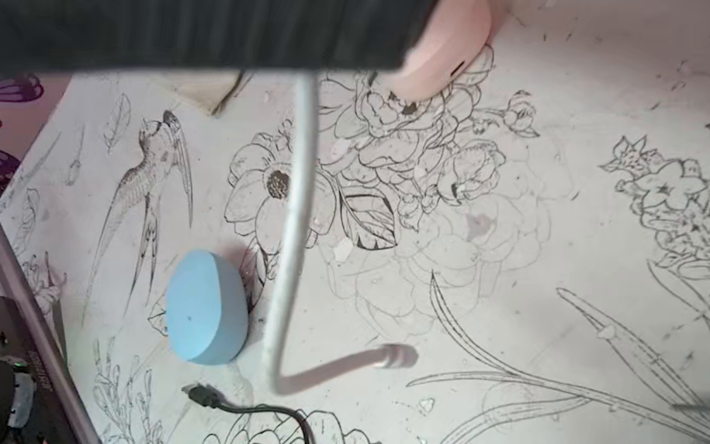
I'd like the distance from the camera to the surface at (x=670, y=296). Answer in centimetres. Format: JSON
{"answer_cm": 17.6}
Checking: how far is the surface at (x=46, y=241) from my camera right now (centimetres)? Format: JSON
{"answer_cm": 44.7}
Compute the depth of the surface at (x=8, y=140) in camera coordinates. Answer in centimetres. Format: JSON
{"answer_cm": 60.5}
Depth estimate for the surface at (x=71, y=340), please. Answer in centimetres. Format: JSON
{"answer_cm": 37.6}
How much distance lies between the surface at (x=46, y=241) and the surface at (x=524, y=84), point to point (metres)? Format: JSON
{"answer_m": 0.394}
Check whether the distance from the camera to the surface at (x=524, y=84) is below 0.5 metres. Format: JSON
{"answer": true}
